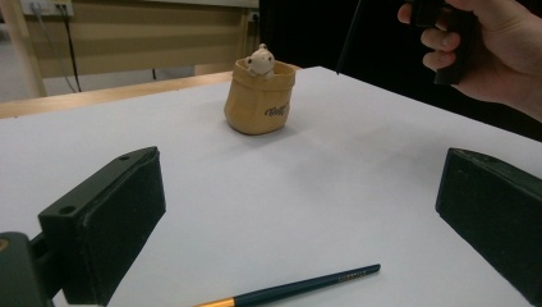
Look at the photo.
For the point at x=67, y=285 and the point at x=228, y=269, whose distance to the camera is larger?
the point at x=228, y=269

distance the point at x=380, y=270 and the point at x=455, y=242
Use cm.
approximately 8.7 cm

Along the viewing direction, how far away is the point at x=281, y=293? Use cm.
approximately 17.3 cm

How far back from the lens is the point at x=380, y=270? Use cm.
approximately 20.4 cm

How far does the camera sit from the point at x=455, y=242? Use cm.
approximately 23.9 cm

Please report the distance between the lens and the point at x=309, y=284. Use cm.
approximately 18.0 cm

